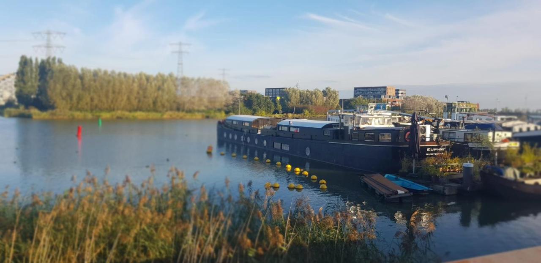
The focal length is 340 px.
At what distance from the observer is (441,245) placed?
27.3 feet

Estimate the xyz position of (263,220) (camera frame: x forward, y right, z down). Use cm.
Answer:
(544, -12, 141)

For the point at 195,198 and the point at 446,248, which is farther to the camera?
the point at 446,248

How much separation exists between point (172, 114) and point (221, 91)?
4.49ft

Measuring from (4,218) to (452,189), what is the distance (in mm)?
14146

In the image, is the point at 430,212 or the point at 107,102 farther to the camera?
the point at 430,212

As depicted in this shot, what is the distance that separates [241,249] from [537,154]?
344 cm

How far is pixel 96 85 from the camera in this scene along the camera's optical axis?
8.23 m

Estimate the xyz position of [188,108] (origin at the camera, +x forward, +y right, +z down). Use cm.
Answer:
(817, -194, -56)

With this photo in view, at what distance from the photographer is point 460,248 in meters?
8.14

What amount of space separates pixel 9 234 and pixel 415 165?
51.6ft

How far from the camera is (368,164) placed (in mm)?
18312

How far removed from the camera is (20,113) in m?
7.93

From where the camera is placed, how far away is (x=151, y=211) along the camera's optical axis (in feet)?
17.3

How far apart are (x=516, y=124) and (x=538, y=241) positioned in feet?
6.41

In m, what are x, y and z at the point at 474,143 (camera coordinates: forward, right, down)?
(15.98, 9.48, 0.56)

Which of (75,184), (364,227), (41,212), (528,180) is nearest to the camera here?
(528,180)

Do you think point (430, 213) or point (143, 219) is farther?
point (430, 213)

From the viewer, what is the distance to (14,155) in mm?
9188

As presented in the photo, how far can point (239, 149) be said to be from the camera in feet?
86.4

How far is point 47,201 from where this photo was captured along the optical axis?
18.9 ft

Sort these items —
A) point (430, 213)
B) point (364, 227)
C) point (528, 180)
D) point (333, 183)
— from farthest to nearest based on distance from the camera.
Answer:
point (333, 183) > point (430, 213) > point (364, 227) > point (528, 180)

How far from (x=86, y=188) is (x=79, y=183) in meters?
0.45
